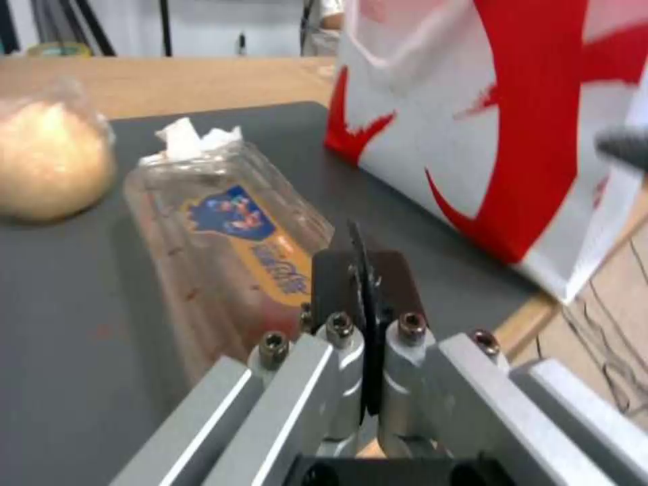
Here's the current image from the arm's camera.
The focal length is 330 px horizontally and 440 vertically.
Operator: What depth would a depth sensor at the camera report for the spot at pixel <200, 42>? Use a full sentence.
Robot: The spot at pixel <200, 42> has a depth from the camera of 2737 mm.
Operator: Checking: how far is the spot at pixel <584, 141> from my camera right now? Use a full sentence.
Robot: The picture puts the spot at pixel <584, 141> at a depth of 206 mm.
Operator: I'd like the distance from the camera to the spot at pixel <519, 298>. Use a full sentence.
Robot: The range from the camera to the spot at pixel <519, 298> is 259 mm.
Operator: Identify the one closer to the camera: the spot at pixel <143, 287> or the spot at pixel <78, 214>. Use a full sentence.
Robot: Between the spot at pixel <143, 287> and the spot at pixel <78, 214>, the one closer to the camera is the spot at pixel <143, 287>.
